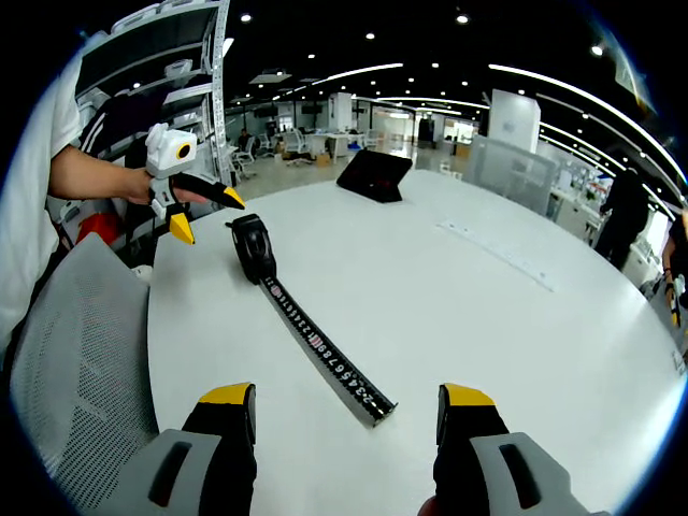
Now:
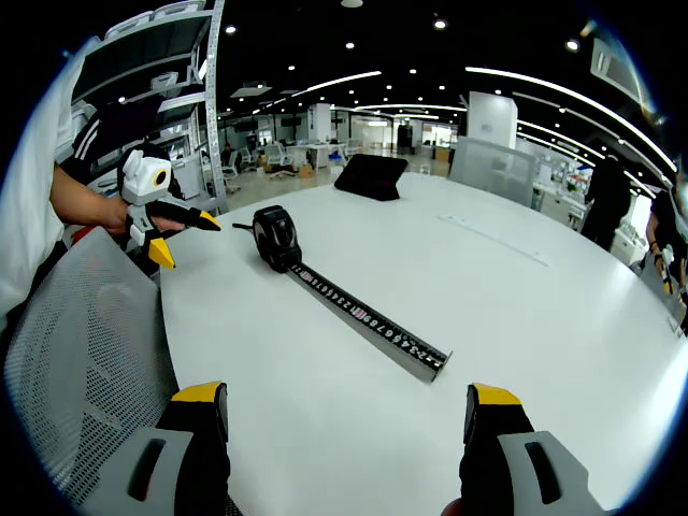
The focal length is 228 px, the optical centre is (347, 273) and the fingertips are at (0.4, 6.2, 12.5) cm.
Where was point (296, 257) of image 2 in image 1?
[270, 269]
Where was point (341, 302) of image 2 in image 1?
[301, 326]
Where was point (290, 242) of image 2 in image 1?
[264, 254]
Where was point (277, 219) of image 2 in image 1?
[251, 231]
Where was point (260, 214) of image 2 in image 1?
[236, 224]
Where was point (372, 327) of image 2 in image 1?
[324, 358]
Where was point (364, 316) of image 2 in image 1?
[320, 345]
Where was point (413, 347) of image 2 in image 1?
[360, 388]
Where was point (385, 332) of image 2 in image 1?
[336, 366]
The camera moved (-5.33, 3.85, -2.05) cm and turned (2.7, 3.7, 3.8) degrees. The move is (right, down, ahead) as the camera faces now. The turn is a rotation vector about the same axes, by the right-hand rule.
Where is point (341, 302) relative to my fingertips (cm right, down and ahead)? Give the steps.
Match in image 1: (301, 326)
Lens distortion: small
Corrected for the turn = (301, 326) rotated by (-2.7, -3.7, -3.8) degrees = (289, 342)
Parallax in x = 289 − 341 = -52 px
Pixels from centre = 289 − 347 = -58 px
Depth = (focal length × move right − pixels from centre × move ahead) / parallax = (228 × (-5.33) − (-58) × (-2.05)) / (-52) = (-1215.24 − 118.9) / (-52) = -1334.14 / (-52) = 25.7 cm
Right of the camera = (x − centre x) × depth / focal length = (341 − 347) × 25.7 / 228 = -0.7 cm
Down from the camera = (y − centre y) × depth / focal length = (302 − 273) × 25.7 / 228 = 3.3 cm
Offset = (right, down, depth) − fingertips = (-0.7, 3.3, 25.7) − (0.4, 6.2, 12.5) = (-1.1, -2.9, 13.2) cm
If I closed now, would that point be between the fingertips? no
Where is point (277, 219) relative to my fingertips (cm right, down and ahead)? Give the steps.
Match in image 1: (251, 231)
Lens distortion: too large to triangulate
Estimated depth ≈ 28.9 cm
Right of the camera ≈ -9.3 cm
Down from the camera ≈ -7.2 cm
Offset = (right, down, depth) − fingertips = (-9.3, -7.2, 28.9) − (0.4, 6.2, 12.5) = (-9.7, -13.4, 16.4) cm
If I closed now, would that point be between the fingertips? no
